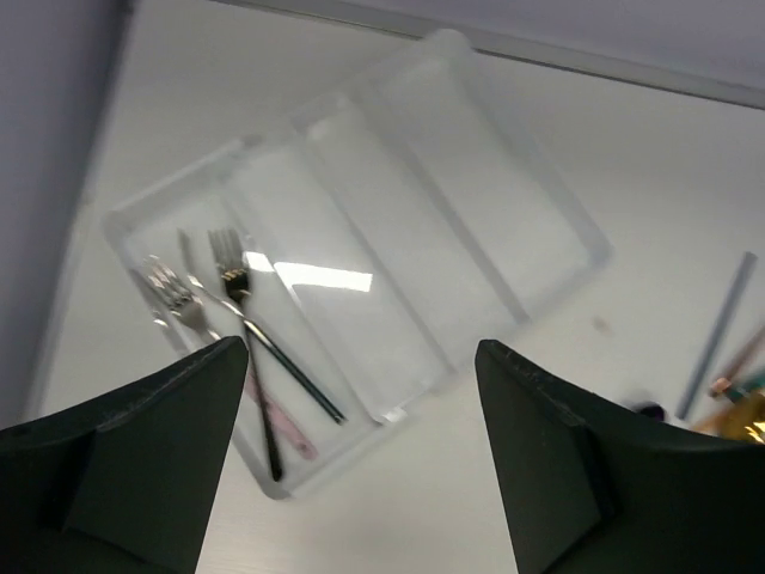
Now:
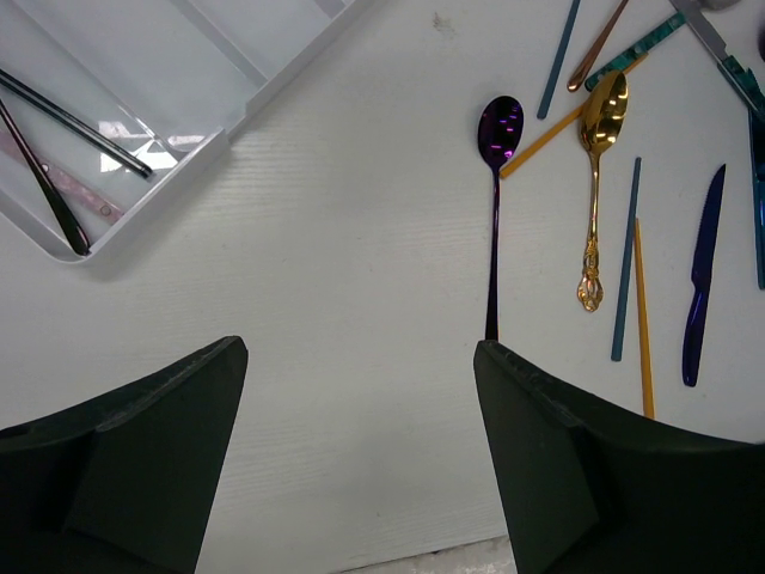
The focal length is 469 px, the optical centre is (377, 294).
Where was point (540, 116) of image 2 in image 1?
[679, 416]
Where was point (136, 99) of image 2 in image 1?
[347, 359]
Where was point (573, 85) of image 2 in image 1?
[713, 392]
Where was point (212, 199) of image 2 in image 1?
[386, 448]
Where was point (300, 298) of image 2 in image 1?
[441, 550]
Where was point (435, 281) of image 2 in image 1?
hidden
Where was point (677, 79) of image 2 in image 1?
out of view
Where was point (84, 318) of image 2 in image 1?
[262, 533]
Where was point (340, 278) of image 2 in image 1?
[478, 537]
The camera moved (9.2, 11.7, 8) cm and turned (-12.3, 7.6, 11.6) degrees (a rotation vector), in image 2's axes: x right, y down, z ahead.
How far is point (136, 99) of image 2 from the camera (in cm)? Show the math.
In image 1: (347, 359)
Lens distortion: small
Without the rotation = (347, 359) rotated by (12.3, -7.6, -11.6) degrees = (288, 270)
Disparity in y = 270 - 99 = 171 px
Pixels from centre = 270 - 294 = -24 px
Depth = (focal length × move down - pixels from centre × move ahead) / disparity = (469 × 11.7 - (-24) × 8) / 171 = (5487.3 - (-192)) / 171 = 5679.3 / 171 = 33.2 cm
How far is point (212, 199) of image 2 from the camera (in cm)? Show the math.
In image 1: (386, 448)
Lens distortion: small
Without the rotation = (386, 448) rotated by (12.3, -7.6, -11.6) degrees = (344, 345)
Disparity in y = 345 - 199 = 146 px
Pixels from centre = 345 - 294 = 51 px
Depth = (focal length × move down - pixels from centre × move ahead) / disparity = (469 × 11.7 - 51 × 8) / 146 = (5487.3 - 408) / 146 = 5079.3 / 146 = 34.8 cm
